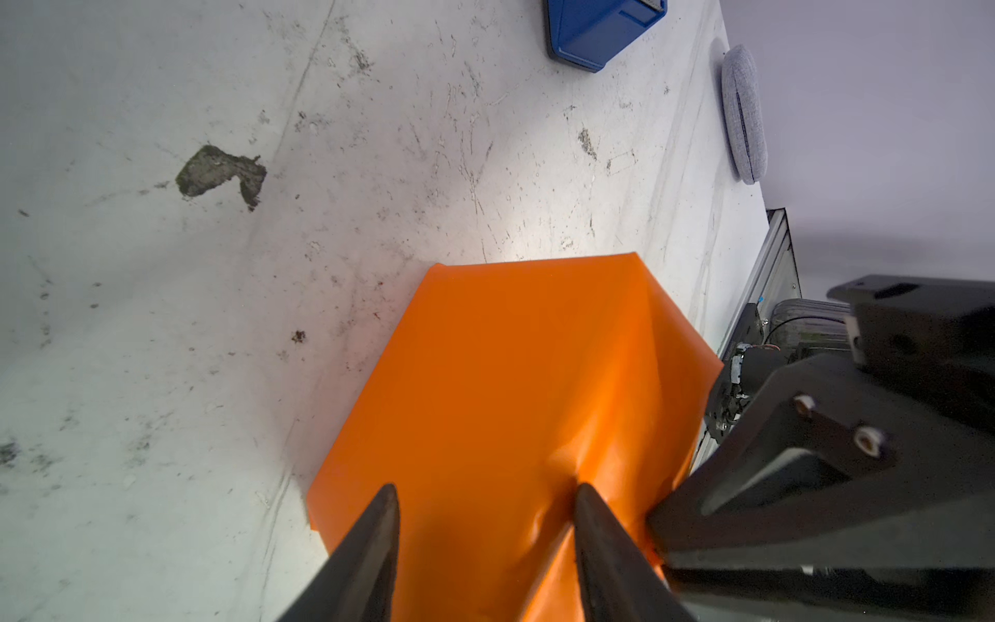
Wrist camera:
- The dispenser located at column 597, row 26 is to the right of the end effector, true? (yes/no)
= yes
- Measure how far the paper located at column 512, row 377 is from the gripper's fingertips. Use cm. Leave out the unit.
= 3.5
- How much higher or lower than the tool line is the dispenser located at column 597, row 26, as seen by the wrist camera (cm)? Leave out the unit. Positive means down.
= -14.0
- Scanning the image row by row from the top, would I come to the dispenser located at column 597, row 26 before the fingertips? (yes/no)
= yes
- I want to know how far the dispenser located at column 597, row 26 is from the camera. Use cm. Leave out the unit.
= 23.7
